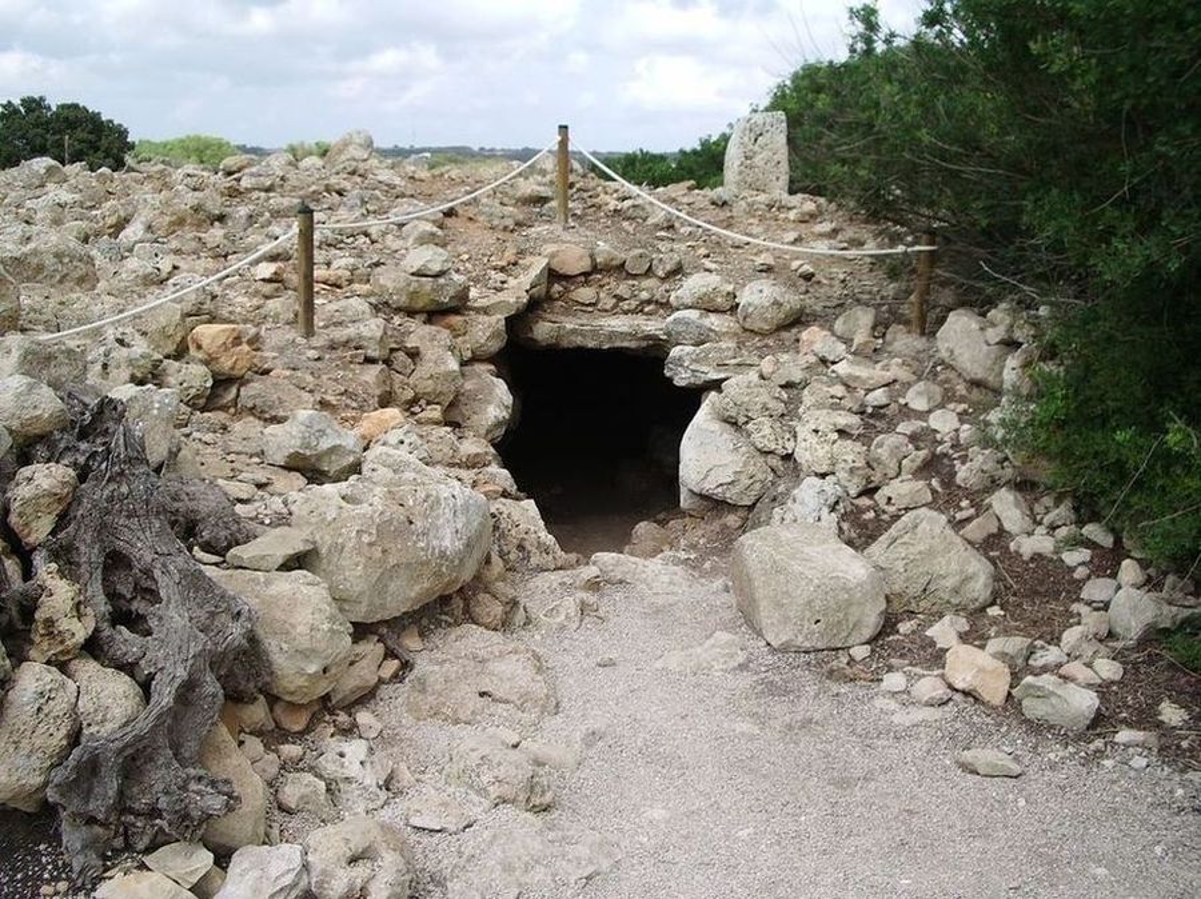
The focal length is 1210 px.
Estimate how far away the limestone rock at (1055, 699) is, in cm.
371.2
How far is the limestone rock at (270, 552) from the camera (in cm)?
452.2
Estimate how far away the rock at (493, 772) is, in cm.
330.2
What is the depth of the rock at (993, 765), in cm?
337.6
